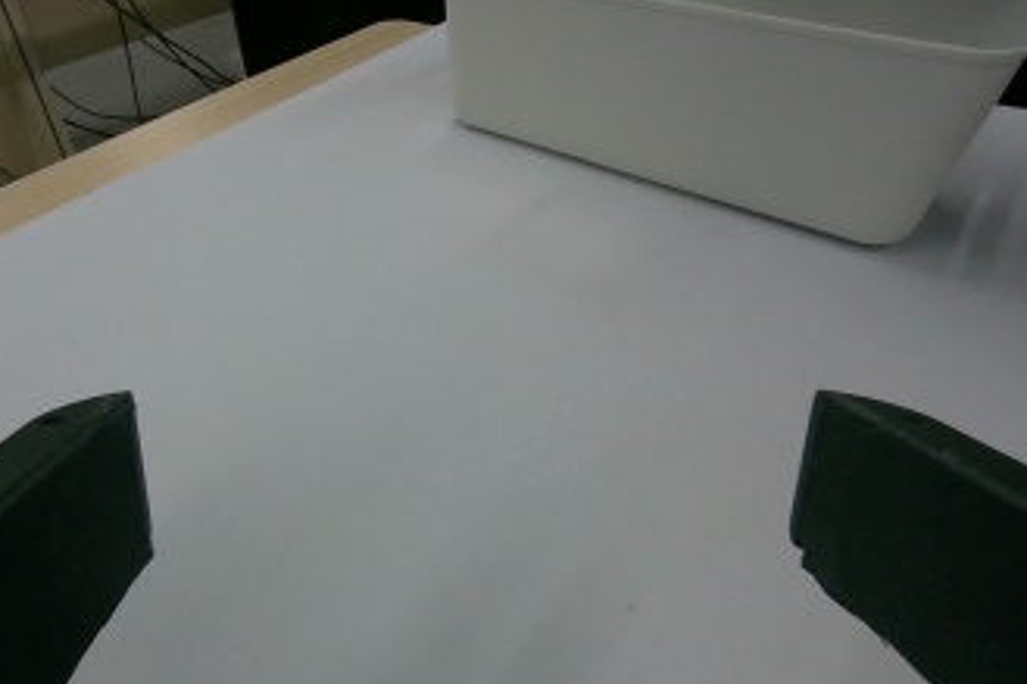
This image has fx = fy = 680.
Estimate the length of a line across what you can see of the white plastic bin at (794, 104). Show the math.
Real span ≈ 25.6 cm
Edges: (460, 117), (981, 117)
Apparent span = 981 - 460 = 521 px
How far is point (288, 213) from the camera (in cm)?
37.0
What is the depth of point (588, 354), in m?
0.28
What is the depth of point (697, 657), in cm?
19.0
